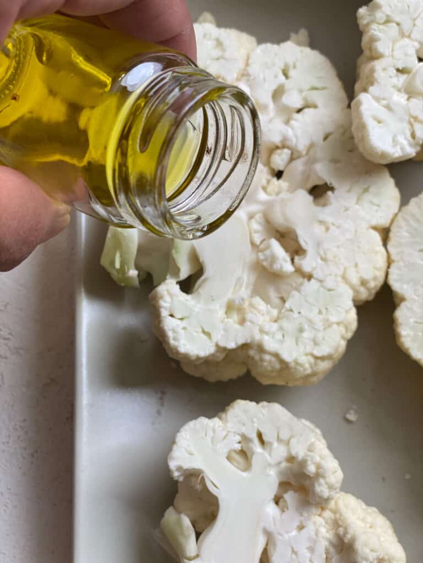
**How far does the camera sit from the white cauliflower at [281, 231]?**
35.3 cm

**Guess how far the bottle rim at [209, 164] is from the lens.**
28.8 cm

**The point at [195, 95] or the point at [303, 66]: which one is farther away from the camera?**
The point at [303, 66]

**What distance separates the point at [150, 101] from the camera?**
25.6 cm

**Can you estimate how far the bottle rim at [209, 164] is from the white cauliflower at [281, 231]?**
7.2 cm

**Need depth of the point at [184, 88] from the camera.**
25.7 cm

